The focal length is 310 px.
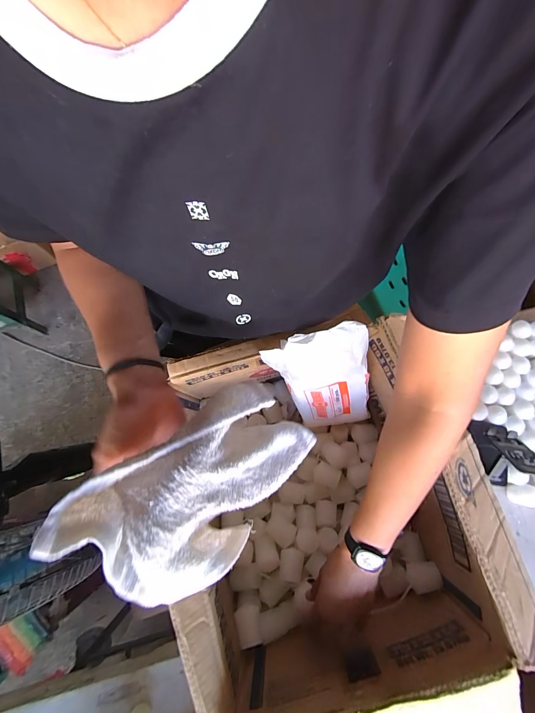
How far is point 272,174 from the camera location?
0.185 meters

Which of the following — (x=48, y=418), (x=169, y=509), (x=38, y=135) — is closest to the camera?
(x=38, y=135)

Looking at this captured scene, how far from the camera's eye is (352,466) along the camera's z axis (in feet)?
1.922

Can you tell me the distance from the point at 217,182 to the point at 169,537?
0.248 metres

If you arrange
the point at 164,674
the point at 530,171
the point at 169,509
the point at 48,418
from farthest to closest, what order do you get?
the point at 48,418, the point at 164,674, the point at 169,509, the point at 530,171

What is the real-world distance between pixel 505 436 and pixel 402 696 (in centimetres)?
46.4

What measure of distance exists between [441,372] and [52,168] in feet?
1.020

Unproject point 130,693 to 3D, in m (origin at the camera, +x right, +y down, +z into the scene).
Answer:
(-0.251, 0.618, 0.574)

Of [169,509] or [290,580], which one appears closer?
[169,509]

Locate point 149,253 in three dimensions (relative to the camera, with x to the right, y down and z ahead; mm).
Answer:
(-99, -86, 261)

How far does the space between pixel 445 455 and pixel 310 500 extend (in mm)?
351

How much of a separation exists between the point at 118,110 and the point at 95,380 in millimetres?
1641

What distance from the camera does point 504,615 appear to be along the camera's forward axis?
1.096 ft

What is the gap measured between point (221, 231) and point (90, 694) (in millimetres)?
839

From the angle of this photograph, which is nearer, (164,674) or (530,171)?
(530,171)

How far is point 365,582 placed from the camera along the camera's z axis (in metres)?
0.387

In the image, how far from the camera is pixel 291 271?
10.71 inches

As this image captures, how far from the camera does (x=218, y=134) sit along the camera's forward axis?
16.9cm

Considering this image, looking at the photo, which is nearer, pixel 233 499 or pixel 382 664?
pixel 233 499

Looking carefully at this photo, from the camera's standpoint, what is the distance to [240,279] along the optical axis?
28.7cm

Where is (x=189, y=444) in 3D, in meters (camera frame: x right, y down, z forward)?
(-0.066, 0.074, 0.265)

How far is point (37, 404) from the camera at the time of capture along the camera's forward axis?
148.6 centimetres

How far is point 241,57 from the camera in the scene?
0.139 metres
